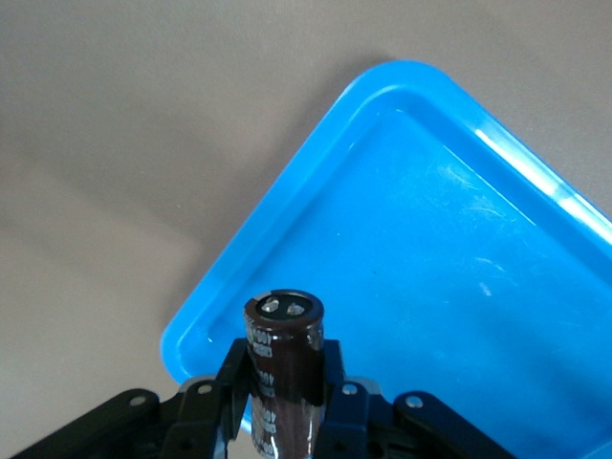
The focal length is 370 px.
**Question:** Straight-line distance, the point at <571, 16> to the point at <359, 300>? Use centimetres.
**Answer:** Estimated: 20 cm.

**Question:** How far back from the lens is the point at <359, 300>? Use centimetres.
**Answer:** Depth: 26 cm.

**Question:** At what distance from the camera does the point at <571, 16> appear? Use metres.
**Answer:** The camera is 0.19 m from the point at <571, 16>.

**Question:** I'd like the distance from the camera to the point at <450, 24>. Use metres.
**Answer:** Depth: 0.20 m.

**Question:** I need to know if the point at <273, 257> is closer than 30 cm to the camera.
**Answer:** Yes.

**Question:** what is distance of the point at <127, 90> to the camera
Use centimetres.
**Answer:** Looks like 23 cm.

